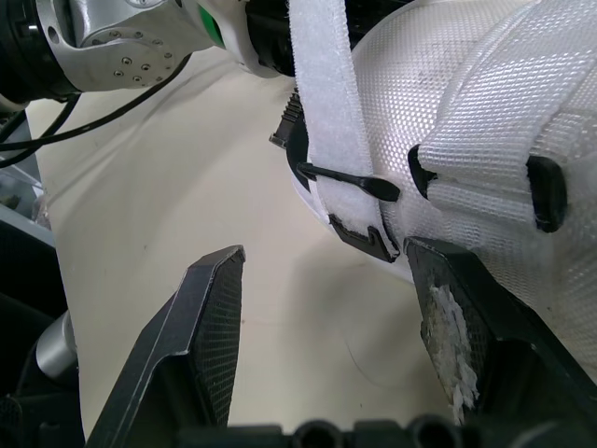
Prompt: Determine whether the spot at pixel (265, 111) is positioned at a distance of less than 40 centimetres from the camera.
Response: Yes.

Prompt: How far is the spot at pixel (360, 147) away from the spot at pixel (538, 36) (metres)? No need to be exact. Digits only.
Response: 0.04

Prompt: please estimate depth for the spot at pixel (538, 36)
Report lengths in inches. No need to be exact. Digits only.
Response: 3

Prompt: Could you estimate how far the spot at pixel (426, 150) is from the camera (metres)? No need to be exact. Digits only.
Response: 0.08

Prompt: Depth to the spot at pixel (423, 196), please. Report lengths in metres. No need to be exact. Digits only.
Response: 0.09

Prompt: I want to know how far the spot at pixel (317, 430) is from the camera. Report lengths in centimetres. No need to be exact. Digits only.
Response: 6

